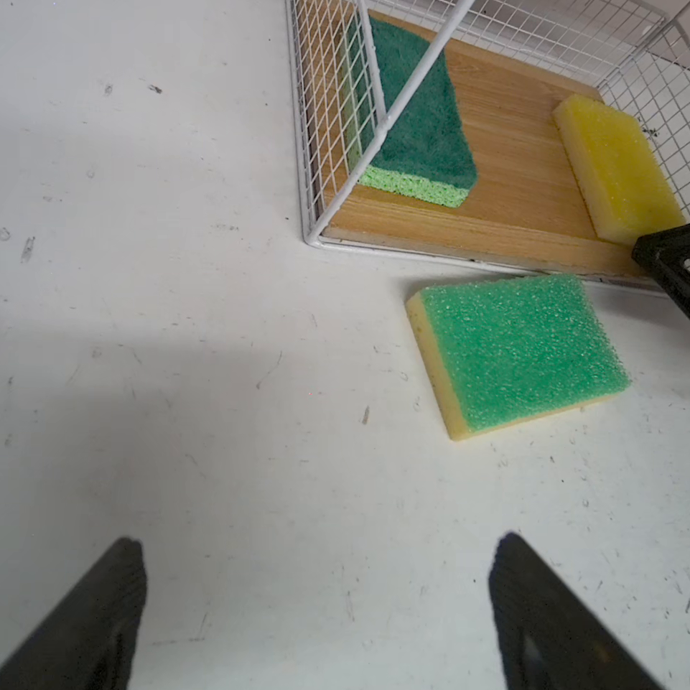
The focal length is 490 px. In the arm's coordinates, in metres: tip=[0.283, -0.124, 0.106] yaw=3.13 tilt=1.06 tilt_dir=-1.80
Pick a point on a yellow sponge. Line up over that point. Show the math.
Yellow sponge: pixel (622, 180)
Spot straight below the gripper: (208, 578)
Error right in the picture ≈ 0.256 m
Error up in the picture ≈ 0.226 m
Picture right, in the arm's axes = (cos(yaw), sin(yaw)) = (cos(3.13), sin(3.13)) = (-1.000, 0.012)
Picture up, in the arm's axes = (-sin(yaw), cos(yaw)) = (-0.012, -1.000)
Move = error right · picture right + error up · picture up = 0.256 · (-1.000, 0.012) + 0.226 · (-0.012, -1.000) = (-0.259, -0.223) m
Goal = tip + move = (0.283, -0.124) + (-0.259, -0.223) = (0.024, -0.347) m
Length of the move = √((-0.259)² + (-0.223)²) = 0.342 m
Lined up before the move (within 0.02 m)? 0.342 ≥ 0.02, so no
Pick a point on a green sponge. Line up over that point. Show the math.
Green sponge: pixel (516, 351)
Spot straight below the gripper: (208, 578)
Error right in the picture ≈ 0.143 m
Error up in the picture ≈ 0.095 m
Picture right, in the arm's axes = (cos(yaw), sin(yaw)) = (cos(3.13), sin(3.13)) = (-1.000, 0.012)
Picture up, in the arm's axes = (-sin(yaw), cos(yaw)) = (-0.012, -1.000)
Move = error right · picture right + error up · picture up = 0.143 · (-1.000, 0.012) + 0.095 · (-0.012, -1.000) = (-0.144, -0.093) m
Goal = tip + move = (0.283, -0.124) + (-0.144, -0.093) = (0.139, -0.217) m
Length of the move = √((-0.144)² + (-0.093)²) = 0.171 m
Lined up before the move (within 0.02 m)? 0.171 ≥ 0.02, so no
